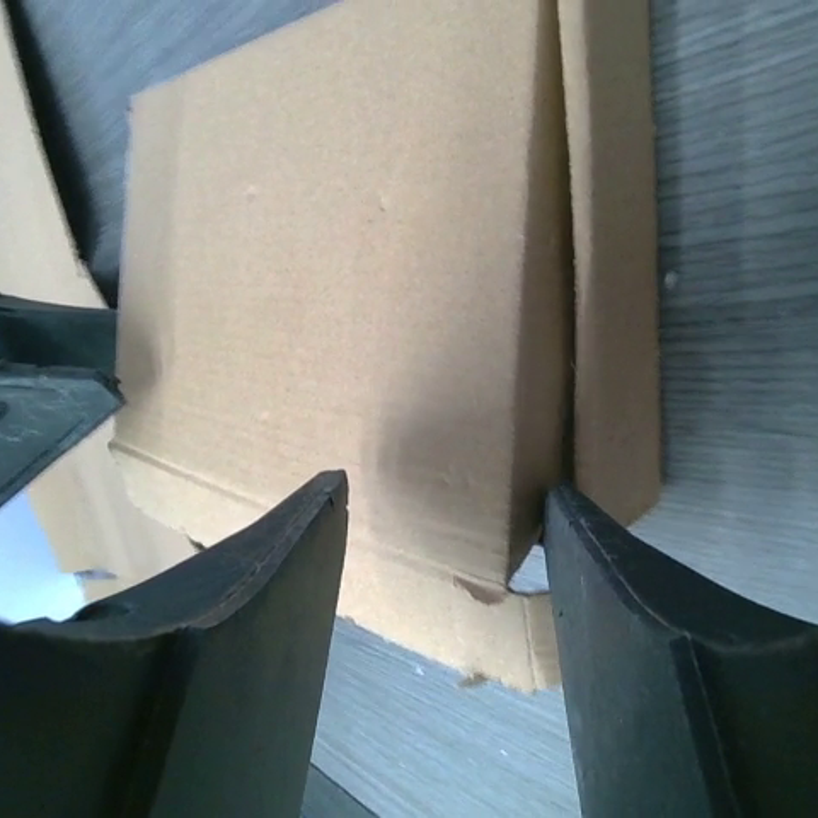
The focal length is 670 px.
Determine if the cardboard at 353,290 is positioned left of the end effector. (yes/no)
yes

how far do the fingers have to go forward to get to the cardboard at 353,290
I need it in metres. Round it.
0.04m along the approach axis.

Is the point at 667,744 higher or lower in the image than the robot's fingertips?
The point at 667,744 is lower in the image.

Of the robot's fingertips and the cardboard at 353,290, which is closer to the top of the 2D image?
The cardboard at 353,290 is closer to the top edge than the robot's fingertips.

